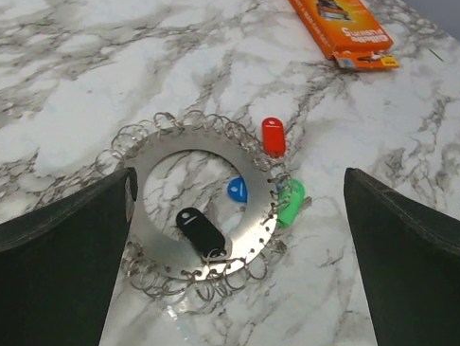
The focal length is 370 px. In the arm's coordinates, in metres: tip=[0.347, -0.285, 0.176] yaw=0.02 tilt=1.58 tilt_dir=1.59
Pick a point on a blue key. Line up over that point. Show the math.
Blue key: at (237, 188)
Going straight down, the gripper lands at: (190, 294)
Gap right in the image: about 0.031 m
Gap up in the image: about 0.091 m
Image right, in the arm's axes = (cos(yaw), sin(yaw)) = (cos(0.02), sin(0.02)) = (1.000, 0.020)
Image up, in the arm's axes = (-sin(yaw), cos(yaw)) = (-0.020, 1.000)
Move = gap right * image right + gap up * image up = 0.031 * (1.000, 0.020) + 0.091 * (-0.020, 1.000) = (0.029, 0.092) m
Target = tip + move = (0.347, -0.285) + (0.029, 0.092) = (0.376, -0.193) m
Length of the move = sqrt(0.029^2 + 0.092^2) = 0.096 m
Already lined up (within 0.02 m)? 0.096 >= 0.02, so no
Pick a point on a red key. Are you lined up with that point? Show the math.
Red key: at (273, 129)
Going straight down, the gripper lands at: (190, 294)
Gap right in the image: about 0.061 m
Gap up in the image: about 0.155 m
Image right, in the arm's axes = (cos(yaw), sin(yaw)) = (cos(0.02), sin(0.02)) = (1.000, 0.020)
Image up, in the arm's axes = (-sin(yaw), cos(yaw)) = (-0.020, 1.000)
Move = gap right * image right + gap up * image up = 0.061 * (1.000, 0.020) + 0.155 * (-0.020, 1.000) = (0.058, 0.156) m
Target = tip + move = (0.347, -0.285) + (0.058, 0.156) = (0.405, -0.129) m
Length of the move = sqrt(0.058^2 + 0.156^2) = 0.166 m
Lined up (within 0.02 m)? 0.166 >= 0.02, so no
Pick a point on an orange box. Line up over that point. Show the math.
Orange box: at (350, 37)
Going straight down, the gripper lands at: (190, 294)
Gap right in the image: about 0.167 m
Gap up in the image: about 0.322 m
Image right, in the arm's axes = (cos(yaw), sin(yaw)) = (cos(0.02), sin(0.02)) = (1.000, 0.020)
Image up, in the arm's axes = (-sin(yaw), cos(yaw)) = (-0.020, 1.000)
Move = gap right * image right + gap up * image up = 0.167 * (1.000, 0.020) + 0.322 * (-0.020, 1.000) = (0.161, 0.325) m
Target = tip + move = (0.347, -0.285) + (0.161, 0.325) = (0.508, 0.040) m
Length of the move = sqrt(0.161^2 + 0.325^2) = 0.363 m
Already lined up (within 0.02 m)? 0.363 >= 0.02, so no
